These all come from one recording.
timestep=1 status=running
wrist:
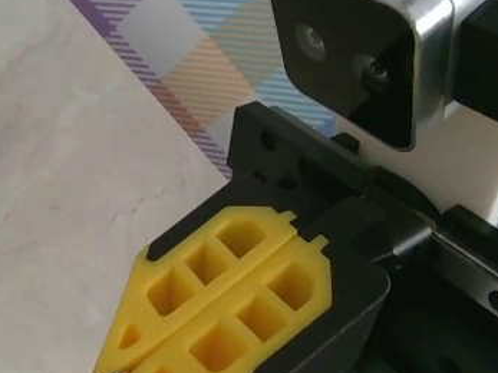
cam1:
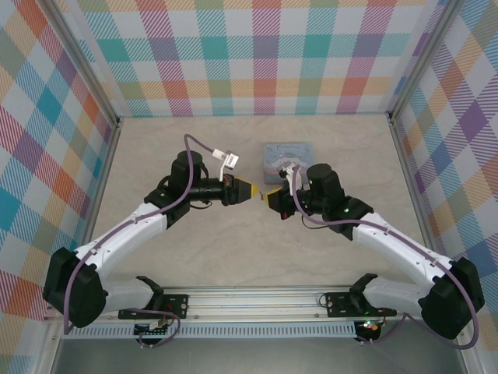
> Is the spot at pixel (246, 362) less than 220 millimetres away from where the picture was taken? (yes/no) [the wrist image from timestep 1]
Yes
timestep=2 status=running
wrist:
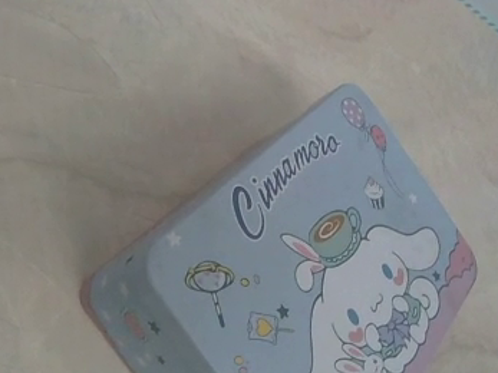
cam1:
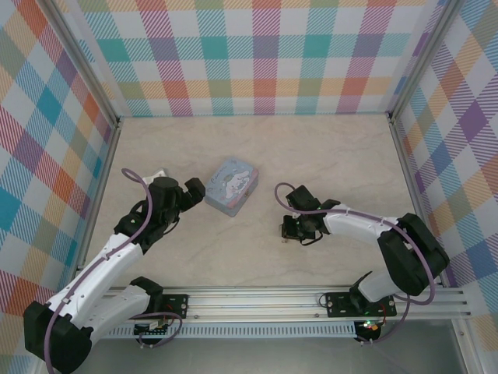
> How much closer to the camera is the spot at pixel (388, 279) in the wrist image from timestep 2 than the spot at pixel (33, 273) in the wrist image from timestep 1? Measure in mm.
117 millimetres
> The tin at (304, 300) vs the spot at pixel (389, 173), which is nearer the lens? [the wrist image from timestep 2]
The tin at (304, 300)
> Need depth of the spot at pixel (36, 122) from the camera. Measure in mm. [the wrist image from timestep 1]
483 millimetres
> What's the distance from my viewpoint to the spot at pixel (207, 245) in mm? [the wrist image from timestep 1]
146 millimetres
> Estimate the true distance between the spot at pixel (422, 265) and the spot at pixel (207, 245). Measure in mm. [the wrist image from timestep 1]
58 millimetres
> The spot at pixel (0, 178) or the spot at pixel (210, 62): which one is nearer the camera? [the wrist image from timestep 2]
The spot at pixel (0, 178)
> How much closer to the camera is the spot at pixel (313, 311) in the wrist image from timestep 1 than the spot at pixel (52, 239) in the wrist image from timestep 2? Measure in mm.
130 millimetres
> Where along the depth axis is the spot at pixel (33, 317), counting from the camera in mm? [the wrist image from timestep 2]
244 millimetres
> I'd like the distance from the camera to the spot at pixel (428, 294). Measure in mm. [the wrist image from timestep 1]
161 millimetres
